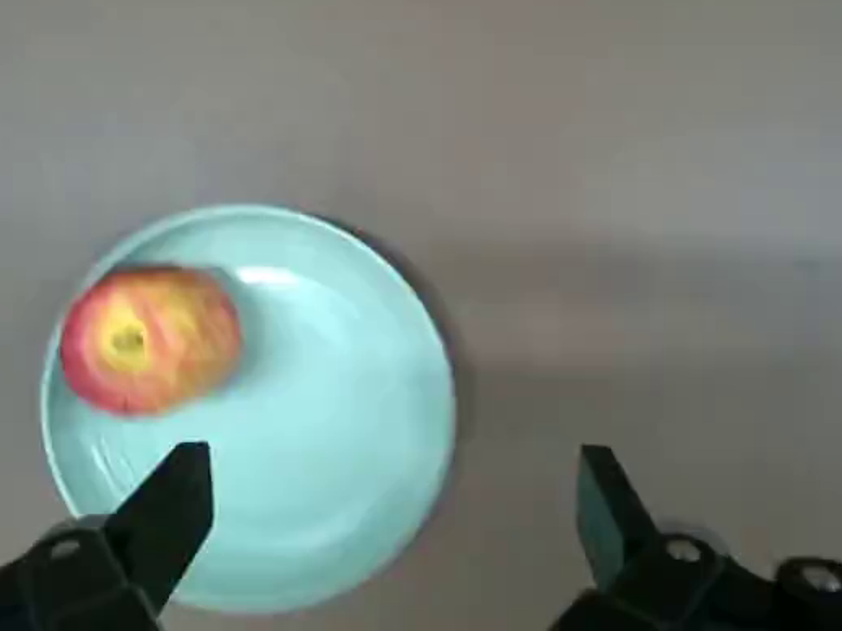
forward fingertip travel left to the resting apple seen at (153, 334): 115 mm
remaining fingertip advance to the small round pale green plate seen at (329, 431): 162 mm
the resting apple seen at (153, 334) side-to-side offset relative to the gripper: Left by 114 mm
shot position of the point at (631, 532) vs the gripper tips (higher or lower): Lower
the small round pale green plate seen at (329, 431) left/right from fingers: Left by 48 mm
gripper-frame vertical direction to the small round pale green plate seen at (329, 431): Down
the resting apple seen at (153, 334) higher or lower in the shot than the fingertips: Higher
